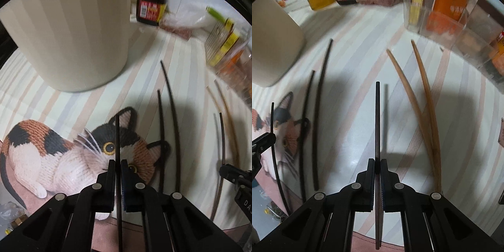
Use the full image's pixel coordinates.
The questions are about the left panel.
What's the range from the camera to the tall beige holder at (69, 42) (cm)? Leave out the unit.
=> 8.1
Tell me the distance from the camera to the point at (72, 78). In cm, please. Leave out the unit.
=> 13.2
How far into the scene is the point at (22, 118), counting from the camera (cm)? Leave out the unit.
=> 14.9
